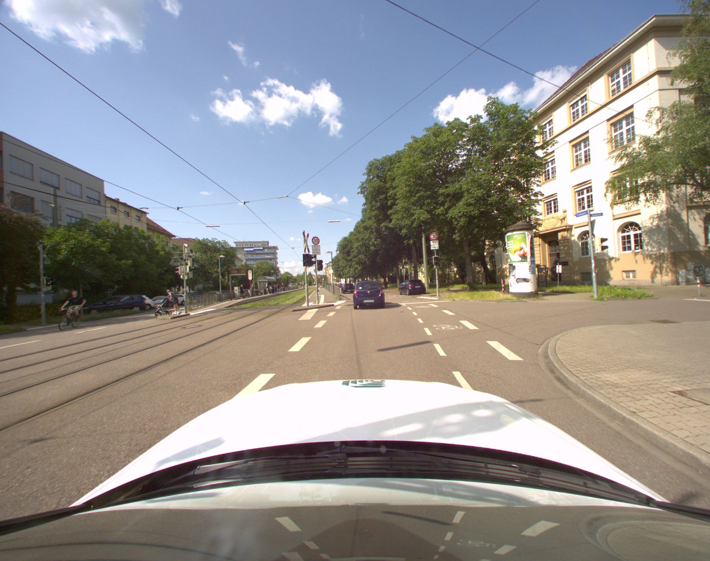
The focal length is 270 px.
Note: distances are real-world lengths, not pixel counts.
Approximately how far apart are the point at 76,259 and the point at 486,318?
26696mm

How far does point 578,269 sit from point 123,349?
105 feet

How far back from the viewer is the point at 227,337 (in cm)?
809

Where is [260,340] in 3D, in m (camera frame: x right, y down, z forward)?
(-2.71, 1.66, 7.25)

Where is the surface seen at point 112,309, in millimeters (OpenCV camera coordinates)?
(-21576, 2620, 23197)

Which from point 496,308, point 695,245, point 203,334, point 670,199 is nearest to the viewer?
point 203,334

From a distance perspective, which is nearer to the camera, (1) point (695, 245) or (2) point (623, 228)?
(1) point (695, 245)

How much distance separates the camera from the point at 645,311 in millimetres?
9411

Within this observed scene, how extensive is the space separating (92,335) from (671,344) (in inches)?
668

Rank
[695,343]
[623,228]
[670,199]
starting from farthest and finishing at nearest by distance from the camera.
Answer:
[623,228]
[670,199]
[695,343]

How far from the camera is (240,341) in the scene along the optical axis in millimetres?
7070

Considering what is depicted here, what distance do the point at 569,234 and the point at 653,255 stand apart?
6.64 m

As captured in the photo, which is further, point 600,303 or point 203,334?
point 600,303

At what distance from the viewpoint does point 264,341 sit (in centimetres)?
710

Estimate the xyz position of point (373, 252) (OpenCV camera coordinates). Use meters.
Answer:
(2.02, -3.96, 39.72)

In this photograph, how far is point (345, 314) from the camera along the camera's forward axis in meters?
12.0

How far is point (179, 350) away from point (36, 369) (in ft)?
8.22

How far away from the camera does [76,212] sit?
39625 millimetres

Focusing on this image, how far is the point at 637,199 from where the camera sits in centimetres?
1688

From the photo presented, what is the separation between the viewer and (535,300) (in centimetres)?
1427

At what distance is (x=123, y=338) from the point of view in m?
8.64

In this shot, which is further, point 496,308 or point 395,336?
point 496,308

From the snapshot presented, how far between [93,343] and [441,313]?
1220 centimetres
